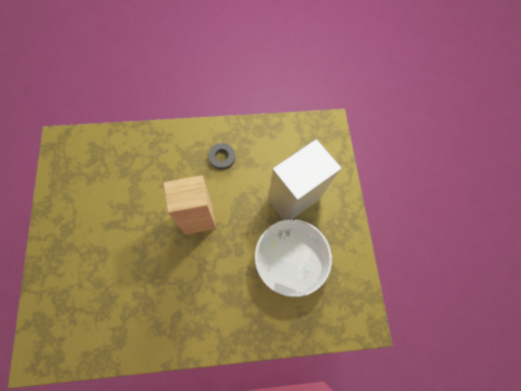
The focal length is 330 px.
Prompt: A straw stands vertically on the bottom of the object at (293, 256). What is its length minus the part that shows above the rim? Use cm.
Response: 5.4

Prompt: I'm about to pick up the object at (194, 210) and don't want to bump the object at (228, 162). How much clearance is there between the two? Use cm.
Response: 8.6

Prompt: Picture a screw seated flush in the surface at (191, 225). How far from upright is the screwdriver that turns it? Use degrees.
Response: 90

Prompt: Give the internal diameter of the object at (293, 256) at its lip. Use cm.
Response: 14.5

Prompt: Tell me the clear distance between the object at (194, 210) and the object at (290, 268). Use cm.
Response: 9.9

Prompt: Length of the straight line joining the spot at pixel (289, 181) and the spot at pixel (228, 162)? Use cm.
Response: 22.1

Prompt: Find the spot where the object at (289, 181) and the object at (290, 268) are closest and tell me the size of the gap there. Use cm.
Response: 0.6

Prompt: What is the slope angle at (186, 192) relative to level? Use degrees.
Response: 0

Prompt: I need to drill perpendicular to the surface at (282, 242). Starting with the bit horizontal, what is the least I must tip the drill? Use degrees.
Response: 90

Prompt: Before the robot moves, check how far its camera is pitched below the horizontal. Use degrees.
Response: 71

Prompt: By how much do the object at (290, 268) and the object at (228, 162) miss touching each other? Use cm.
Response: 17.9

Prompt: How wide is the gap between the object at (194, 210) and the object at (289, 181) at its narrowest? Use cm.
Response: 12.4

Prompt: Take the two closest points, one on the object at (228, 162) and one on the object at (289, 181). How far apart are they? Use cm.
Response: 11.4

